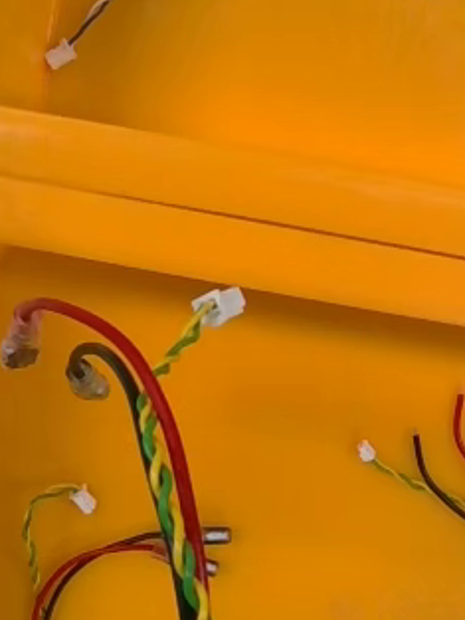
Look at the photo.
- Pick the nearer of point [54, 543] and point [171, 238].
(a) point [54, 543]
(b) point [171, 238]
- (b) point [171, 238]
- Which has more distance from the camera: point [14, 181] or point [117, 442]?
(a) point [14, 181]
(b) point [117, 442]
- (b) point [117, 442]
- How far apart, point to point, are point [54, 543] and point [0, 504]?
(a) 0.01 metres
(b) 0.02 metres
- (b) 0.02 metres
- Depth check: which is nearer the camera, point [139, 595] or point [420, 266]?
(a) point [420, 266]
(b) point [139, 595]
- (a) point [420, 266]
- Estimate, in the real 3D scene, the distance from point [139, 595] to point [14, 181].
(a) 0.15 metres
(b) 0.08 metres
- (a) 0.15 metres
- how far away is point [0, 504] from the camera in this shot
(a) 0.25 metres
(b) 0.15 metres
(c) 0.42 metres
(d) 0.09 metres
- (a) 0.25 metres
